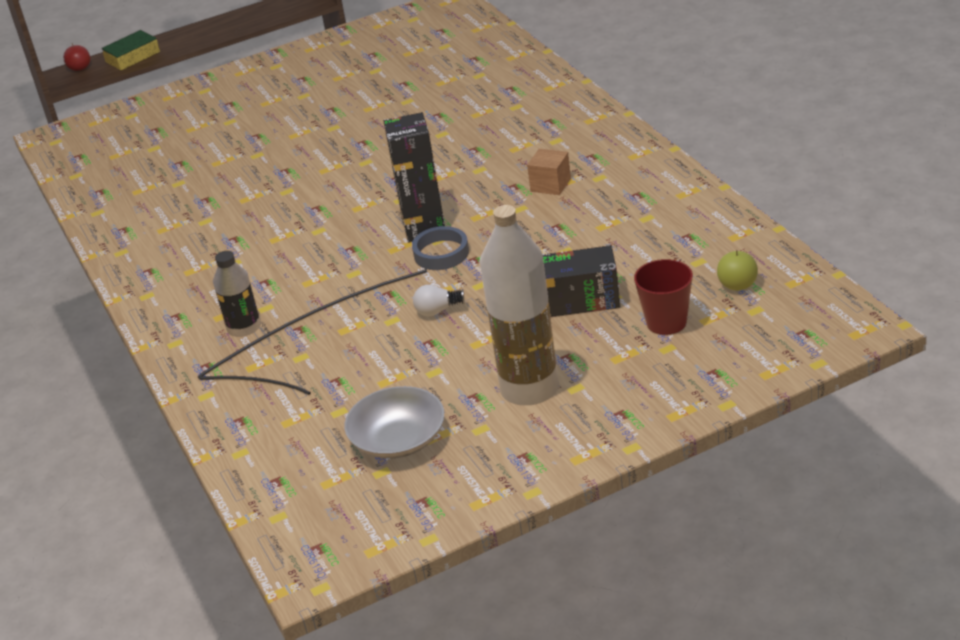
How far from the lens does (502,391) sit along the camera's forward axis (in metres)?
2.29

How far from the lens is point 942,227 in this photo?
11.944ft

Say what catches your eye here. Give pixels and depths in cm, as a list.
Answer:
- bulb (436, 299): 244.7 cm
- cup (664, 294): 229.9 cm

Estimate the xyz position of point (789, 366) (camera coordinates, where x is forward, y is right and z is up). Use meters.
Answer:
(2.268, 0.449, -0.067)

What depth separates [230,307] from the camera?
246.3 centimetres

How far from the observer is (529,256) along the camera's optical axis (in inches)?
84.21

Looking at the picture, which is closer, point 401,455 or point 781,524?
point 401,455

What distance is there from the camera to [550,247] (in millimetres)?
2585

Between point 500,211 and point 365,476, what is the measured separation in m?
0.42

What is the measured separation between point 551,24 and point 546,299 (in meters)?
2.66

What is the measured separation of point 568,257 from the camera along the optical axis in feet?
7.96

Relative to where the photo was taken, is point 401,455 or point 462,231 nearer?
point 401,455

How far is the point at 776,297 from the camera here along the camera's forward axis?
2.40 metres

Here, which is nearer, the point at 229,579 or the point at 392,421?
the point at 392,421

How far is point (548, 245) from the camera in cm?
259.1

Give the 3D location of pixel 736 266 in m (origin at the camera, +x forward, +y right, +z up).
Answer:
(2.390, 0.392, 0.082)

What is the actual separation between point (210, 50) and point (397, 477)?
1.81 metres

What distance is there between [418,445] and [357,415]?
0.431ft
